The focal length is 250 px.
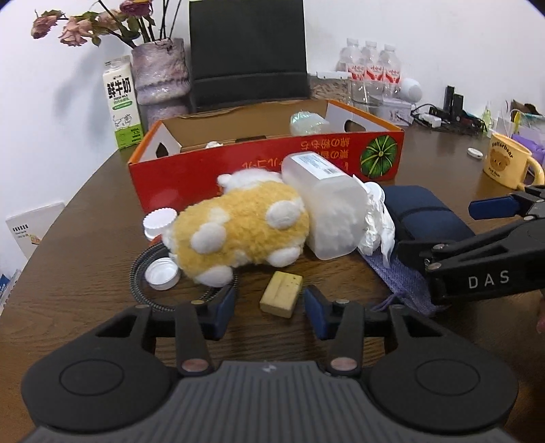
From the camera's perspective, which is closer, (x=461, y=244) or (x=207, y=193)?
(x=461, y=244)

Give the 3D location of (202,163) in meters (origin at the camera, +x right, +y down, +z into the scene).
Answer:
(-0.068, -0.065, 0.243)

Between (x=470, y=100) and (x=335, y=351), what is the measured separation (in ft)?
3.551

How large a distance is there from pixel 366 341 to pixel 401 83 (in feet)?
2.435

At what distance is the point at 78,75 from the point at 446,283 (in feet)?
2.863

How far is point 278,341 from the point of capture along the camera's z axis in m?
0.154

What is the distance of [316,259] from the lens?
0.210 meters

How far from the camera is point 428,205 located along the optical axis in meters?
0.200

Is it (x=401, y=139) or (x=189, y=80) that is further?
(x=189, y=80)

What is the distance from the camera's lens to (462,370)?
0.147 ft

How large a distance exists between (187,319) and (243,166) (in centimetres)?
19.7

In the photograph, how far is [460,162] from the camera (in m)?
0.385

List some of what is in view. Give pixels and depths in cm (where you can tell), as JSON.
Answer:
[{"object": "small yellow block", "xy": [281, 294], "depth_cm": 16.9}, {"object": "clear plastic container", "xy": [327, 218]}, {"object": "cluttered wooden table", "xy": [85, 239], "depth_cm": 25.3}, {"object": "loose white caps", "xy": [162, 273], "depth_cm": 19.1}, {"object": "yellow-and-white plush toy", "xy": [238, 235], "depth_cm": 16.3}, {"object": "coiled cable", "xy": [140, 273]}]

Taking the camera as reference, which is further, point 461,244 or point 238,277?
point 238,277

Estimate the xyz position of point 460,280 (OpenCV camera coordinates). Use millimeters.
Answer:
(87, 24, 91)

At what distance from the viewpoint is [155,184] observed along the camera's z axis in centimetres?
24.3

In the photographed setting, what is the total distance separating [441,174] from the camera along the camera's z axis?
335mm

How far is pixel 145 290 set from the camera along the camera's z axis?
0.189 m
